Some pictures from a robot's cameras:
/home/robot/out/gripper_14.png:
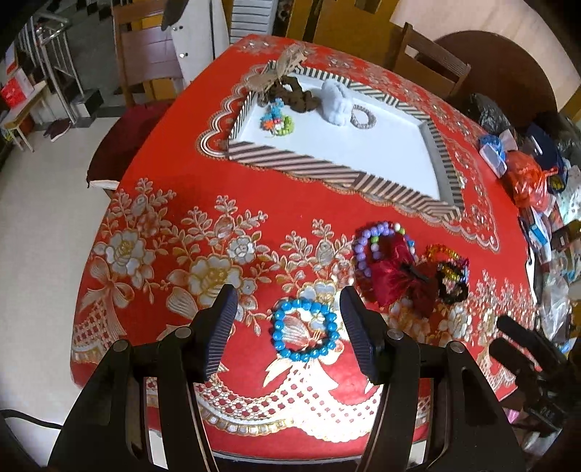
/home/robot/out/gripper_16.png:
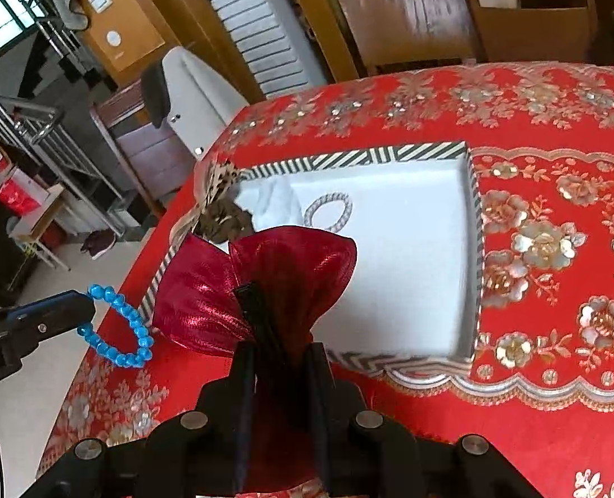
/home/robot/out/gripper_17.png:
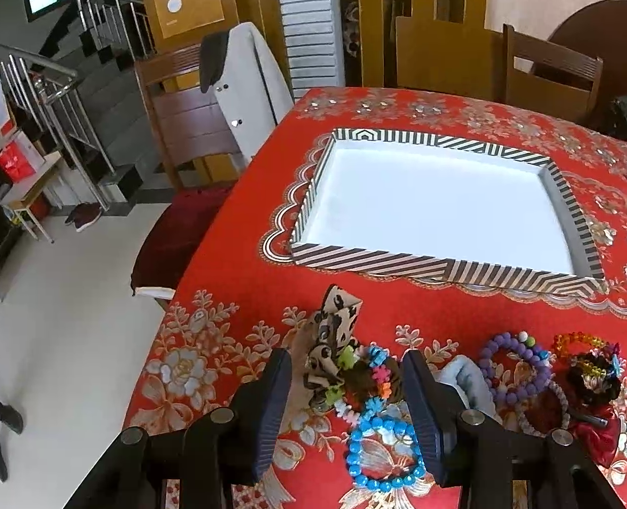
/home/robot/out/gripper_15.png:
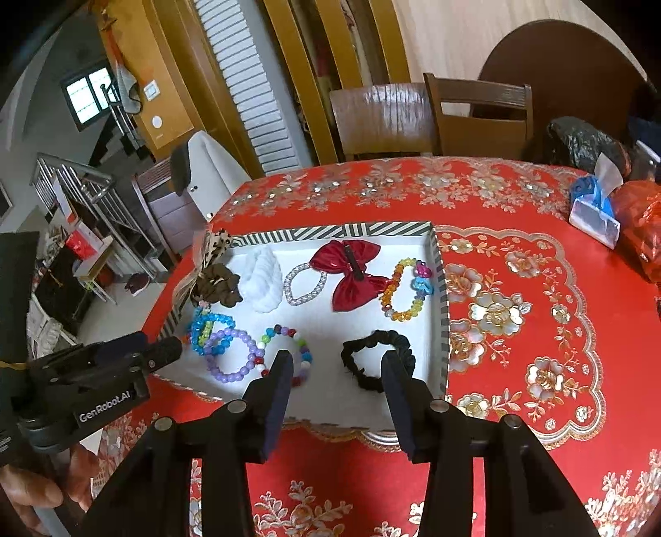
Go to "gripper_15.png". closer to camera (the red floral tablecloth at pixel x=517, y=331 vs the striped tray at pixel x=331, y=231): the red floral tablecloth
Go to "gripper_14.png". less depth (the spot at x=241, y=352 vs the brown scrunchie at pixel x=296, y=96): the spot at x=241, y=352
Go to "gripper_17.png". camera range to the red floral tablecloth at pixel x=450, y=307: 26.5 cm
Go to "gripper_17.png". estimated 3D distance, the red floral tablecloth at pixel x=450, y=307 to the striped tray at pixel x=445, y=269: 3.6 cm
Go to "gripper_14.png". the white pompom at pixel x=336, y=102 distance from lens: 26.5 cm
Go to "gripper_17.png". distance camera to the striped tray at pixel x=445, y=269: 26.4 cm
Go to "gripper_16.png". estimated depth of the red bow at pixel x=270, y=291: 12.5 cm
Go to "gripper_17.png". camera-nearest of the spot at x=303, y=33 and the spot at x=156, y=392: the spot at x=156, y=392
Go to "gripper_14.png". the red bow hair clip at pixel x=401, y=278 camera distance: 20.2 cm
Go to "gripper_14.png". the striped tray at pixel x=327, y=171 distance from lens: 23.4 cm
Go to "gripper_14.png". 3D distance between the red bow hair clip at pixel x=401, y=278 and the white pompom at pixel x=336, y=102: 24.1 cm
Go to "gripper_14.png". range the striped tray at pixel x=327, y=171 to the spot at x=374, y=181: 5.6 cm
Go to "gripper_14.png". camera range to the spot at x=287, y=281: 20.7 cm
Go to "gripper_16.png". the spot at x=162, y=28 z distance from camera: 90.7 cm
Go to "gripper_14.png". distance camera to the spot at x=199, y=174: 23.2 cm
